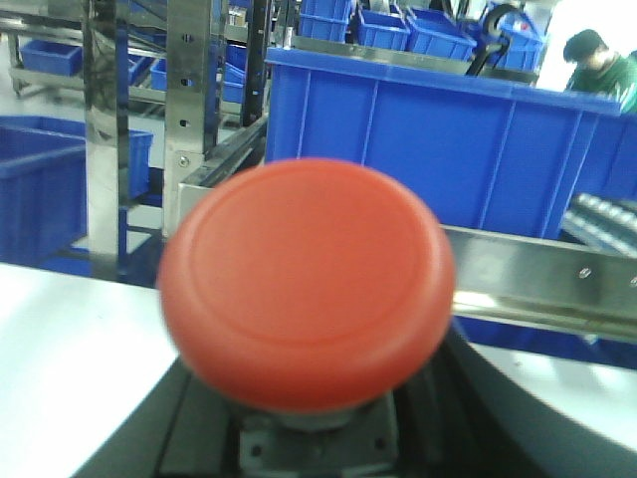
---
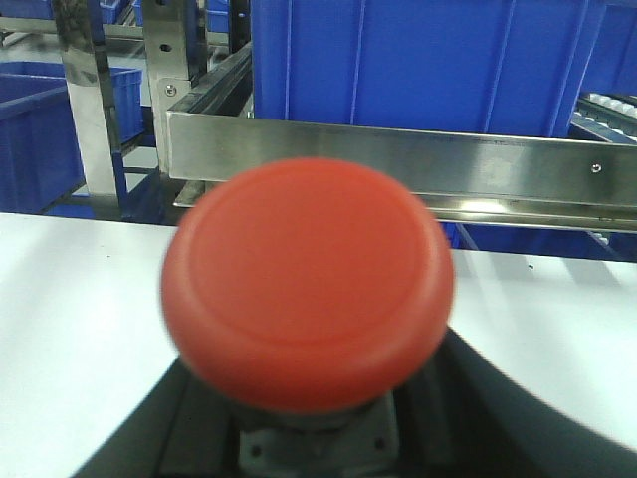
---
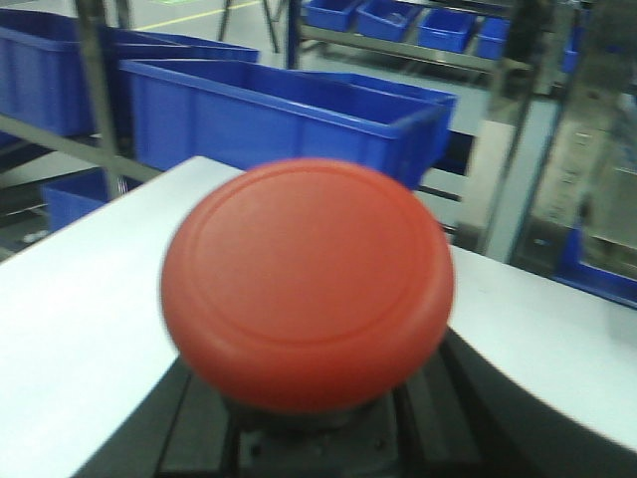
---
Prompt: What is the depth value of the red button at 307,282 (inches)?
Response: 2.9 in

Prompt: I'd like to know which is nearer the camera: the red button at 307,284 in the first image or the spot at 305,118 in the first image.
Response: The red button at 307,284 in the first image

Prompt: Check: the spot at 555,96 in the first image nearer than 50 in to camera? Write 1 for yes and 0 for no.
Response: 1

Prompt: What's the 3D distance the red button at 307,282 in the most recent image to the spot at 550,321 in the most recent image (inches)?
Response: 20.8 in

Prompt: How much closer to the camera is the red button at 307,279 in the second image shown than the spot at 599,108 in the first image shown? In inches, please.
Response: 16.0 in

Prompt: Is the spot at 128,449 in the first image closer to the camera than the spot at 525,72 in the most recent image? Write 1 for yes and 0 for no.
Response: 1

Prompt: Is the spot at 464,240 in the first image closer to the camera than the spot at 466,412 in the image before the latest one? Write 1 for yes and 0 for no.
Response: 0

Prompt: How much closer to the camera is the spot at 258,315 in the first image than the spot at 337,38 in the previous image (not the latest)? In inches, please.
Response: 15.6 in

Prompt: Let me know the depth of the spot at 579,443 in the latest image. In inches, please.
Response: 2.7 in

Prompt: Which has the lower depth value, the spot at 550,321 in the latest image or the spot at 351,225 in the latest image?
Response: The spot at 351,225 in the latest image

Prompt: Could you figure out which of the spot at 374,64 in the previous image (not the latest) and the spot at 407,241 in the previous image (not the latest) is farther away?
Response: The spot at 374,64 in the previous image (not the latest)

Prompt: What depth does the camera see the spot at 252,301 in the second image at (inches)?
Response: 2.8 in

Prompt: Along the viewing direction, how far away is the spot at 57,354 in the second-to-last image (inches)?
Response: 17.3 in

